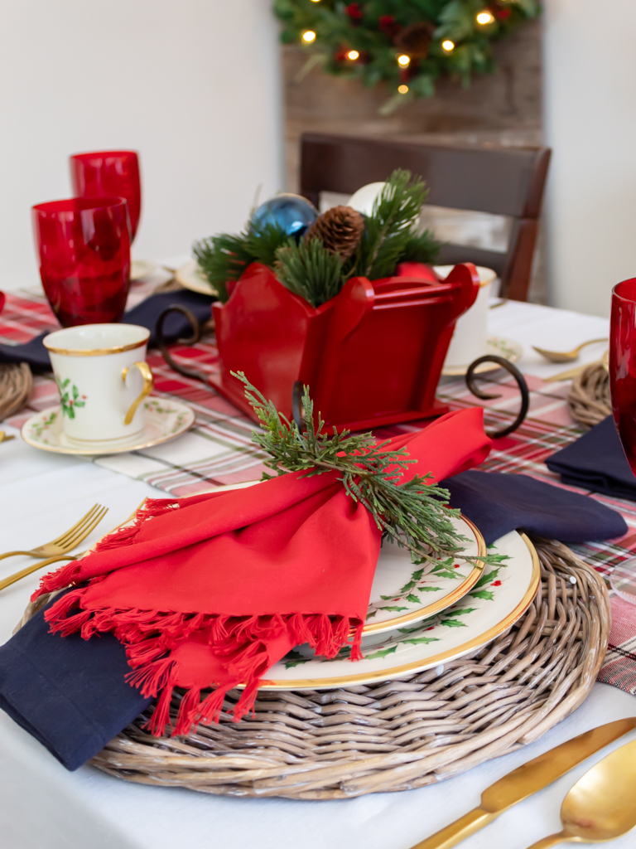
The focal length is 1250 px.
Query: From the camera's point of view, is the holly pattern plate located at x=426, y=633 or point x=402, y=417 farther away?
Result: Point x=402, y=417
Query: Tell me the distance from the viewpoint to point x=333, y=443. Give it in meters.
Result: Around 0.80 m
Query: Say the depth of the red cloth napkin located at x=241, y=578. Give it in meters.
Result: Around 0.73 m
